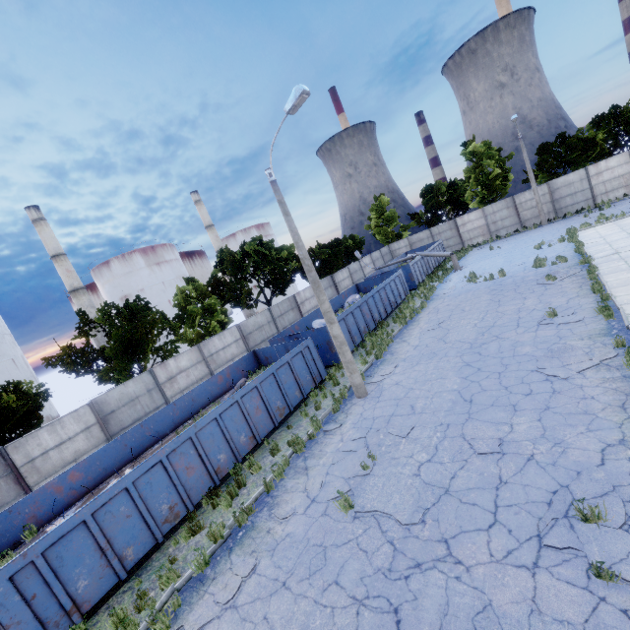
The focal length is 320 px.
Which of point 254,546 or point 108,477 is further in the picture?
point 108,477

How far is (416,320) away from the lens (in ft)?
60.8

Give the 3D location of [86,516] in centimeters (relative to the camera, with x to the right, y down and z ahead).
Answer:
(-540, 475, 743)

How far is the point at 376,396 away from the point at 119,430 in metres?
11.7

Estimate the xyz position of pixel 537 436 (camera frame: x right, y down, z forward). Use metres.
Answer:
(4.97, 2.71, 7.03)

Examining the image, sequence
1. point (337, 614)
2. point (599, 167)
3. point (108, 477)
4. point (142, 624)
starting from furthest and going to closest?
1. point (599, 167)
2. point (108, 477)
3. point (142, 624)
4. point (337, 614)

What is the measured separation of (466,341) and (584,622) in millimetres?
10049

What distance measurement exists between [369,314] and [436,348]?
644 cm

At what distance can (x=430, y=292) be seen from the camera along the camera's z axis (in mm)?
22453

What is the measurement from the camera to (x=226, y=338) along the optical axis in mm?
19656

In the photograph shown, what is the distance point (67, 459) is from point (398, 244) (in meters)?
37.7

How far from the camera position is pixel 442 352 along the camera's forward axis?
42.7 feet

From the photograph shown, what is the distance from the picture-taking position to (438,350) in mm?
13359

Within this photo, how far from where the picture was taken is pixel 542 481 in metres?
5.98

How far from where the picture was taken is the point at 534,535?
5.17 meters

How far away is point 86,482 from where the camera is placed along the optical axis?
10906mm

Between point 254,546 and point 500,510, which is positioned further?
point 254,546

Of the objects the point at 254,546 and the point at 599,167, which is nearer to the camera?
the point at 254,546

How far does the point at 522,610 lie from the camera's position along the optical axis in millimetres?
4336

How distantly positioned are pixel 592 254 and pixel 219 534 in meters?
21.6

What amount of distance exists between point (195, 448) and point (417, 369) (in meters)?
8.47

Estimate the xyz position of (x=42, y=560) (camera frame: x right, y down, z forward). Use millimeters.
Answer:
(-5822, 5254, 6738)

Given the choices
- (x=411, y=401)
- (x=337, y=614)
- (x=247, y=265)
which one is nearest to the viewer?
(x=337, y=614)
